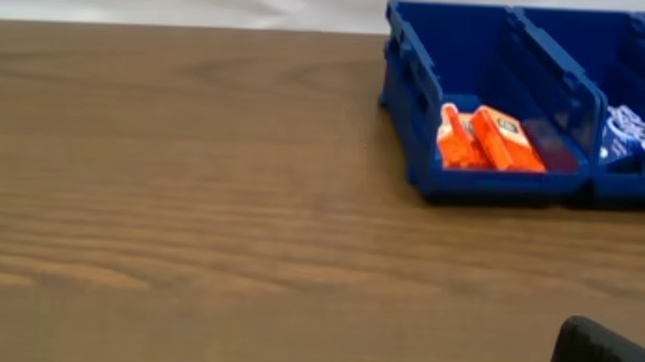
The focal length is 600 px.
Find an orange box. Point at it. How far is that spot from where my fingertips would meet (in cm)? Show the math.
Where the fingertips would meet: pixel (250, 352), depth: about 9.6 cm
Orange box: pixel (499, 130), depth: about 38.9 cm
Forward = object depth - fingertip depth = 38.9 - 9.6 = 29.3 cm
Right of the fingertips: about 16.2 cm
Down from the fingertips: about -3.5 cm
Straight-line distance = sqrt(forward^2 + right^2 + down^2) = sqrt(29.3^2 + 16.2^2 + (-3.5)^2) = 33.7 cm
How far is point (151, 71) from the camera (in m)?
0.522
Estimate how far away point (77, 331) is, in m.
0.294
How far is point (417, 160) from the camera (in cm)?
38.4
